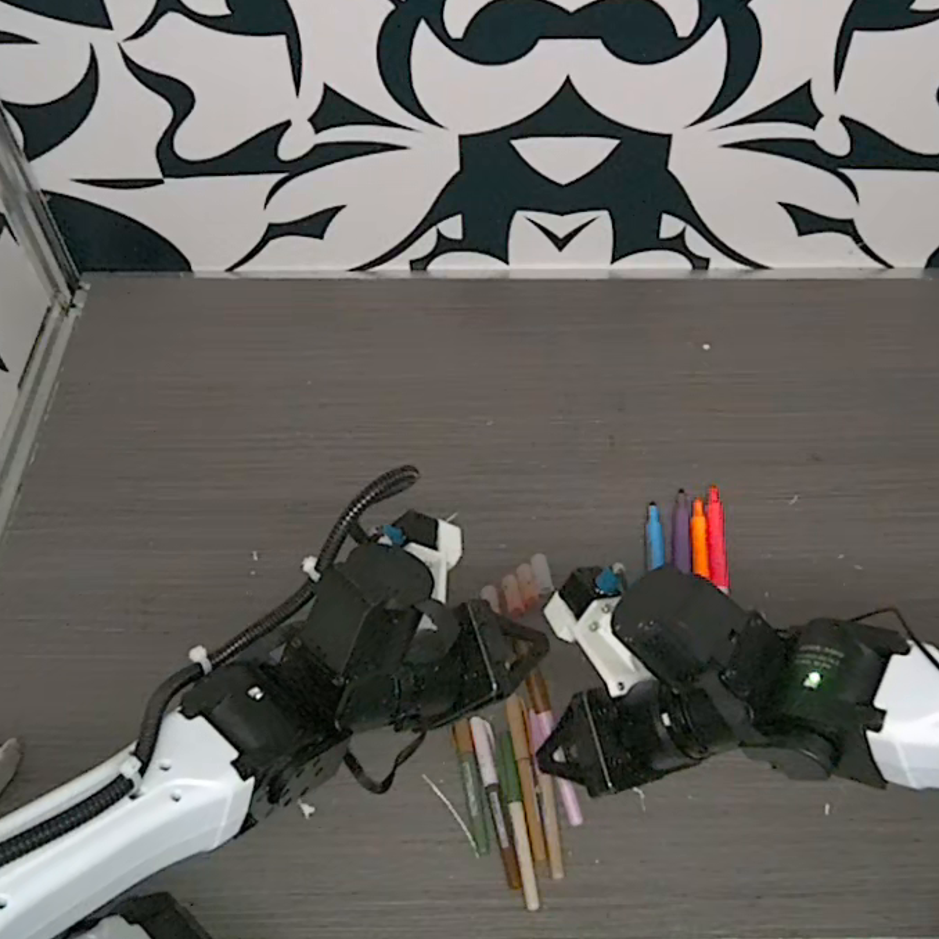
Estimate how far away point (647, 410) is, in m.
1.104
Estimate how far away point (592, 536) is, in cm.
101.0
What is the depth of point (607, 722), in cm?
68.2
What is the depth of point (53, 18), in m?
1.024
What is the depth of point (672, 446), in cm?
108.9
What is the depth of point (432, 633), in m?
0.714
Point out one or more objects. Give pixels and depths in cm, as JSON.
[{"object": "green cap beige pen", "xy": [504, 756], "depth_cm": 86.4}]
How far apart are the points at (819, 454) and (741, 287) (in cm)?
27.0
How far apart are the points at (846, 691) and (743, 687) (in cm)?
6.2
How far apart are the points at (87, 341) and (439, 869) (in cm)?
72.3
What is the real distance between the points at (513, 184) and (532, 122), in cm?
7.9
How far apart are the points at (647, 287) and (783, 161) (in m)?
0.212
